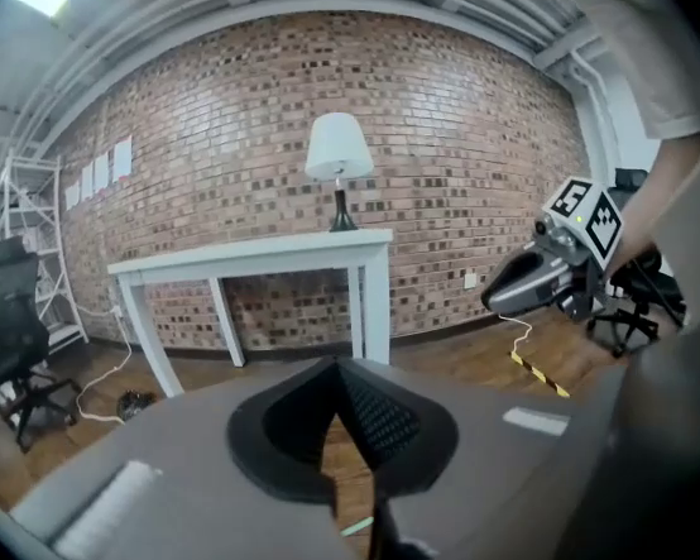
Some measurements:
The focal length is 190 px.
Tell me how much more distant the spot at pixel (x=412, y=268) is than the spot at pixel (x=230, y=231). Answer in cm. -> 18.7
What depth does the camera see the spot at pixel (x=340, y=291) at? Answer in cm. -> 105.5
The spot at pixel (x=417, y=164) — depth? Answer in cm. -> 93.2
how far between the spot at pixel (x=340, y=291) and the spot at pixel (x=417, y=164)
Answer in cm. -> 83.3
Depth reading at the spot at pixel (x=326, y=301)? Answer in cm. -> 106.0
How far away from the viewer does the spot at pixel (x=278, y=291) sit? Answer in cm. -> 100.9
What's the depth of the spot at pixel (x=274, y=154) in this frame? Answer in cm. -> 81.9
